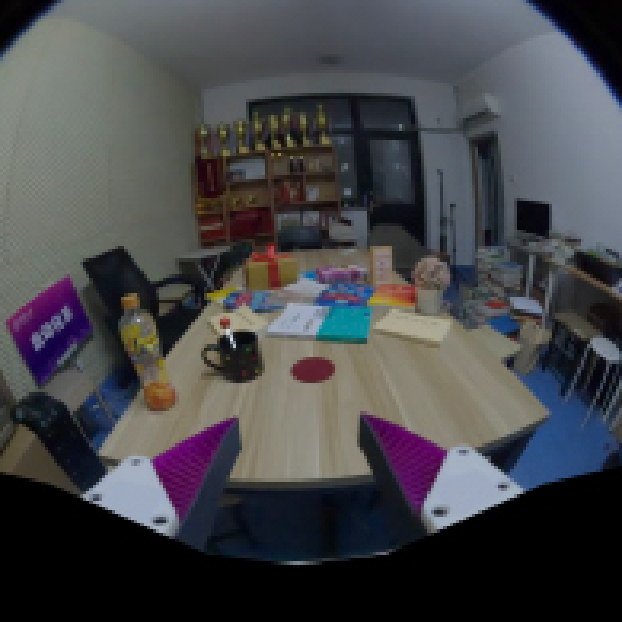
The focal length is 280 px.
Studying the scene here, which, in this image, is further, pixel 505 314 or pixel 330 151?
pixel 330 151

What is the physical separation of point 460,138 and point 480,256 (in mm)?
2252

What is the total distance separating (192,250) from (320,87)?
8.945ft

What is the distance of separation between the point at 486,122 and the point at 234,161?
3268 mm

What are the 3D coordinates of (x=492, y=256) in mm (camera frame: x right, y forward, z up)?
(1669, 2119, 492)

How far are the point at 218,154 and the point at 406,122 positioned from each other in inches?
100.13

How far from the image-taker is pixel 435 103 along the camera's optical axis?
2802 mm

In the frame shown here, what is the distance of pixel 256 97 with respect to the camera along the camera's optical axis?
2.815 meters

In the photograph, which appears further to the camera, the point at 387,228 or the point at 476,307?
the point at 387,228

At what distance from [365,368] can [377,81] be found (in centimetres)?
398.7

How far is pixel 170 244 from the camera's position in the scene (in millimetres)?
2525

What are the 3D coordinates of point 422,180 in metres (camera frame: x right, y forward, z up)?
(1.533, 3.275, 1.765)

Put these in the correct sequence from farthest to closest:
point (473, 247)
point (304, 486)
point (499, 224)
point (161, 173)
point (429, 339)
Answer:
point (473, 247) > point (499, 224) > point (161, 173) > point (429, 339) > point (304, 486)

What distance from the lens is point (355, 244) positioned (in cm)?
303.2

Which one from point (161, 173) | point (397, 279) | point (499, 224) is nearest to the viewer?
point (397, 279)

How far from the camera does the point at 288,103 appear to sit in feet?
9.518

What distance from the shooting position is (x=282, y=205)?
321.2 cm

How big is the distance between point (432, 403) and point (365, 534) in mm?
836

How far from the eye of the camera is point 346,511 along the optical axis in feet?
3.125

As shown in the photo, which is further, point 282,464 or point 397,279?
point 397,279

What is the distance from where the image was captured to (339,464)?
0.346 metres

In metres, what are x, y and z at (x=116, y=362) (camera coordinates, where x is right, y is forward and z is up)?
(-1.450, 1.694, -0.385)

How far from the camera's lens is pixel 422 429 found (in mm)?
388
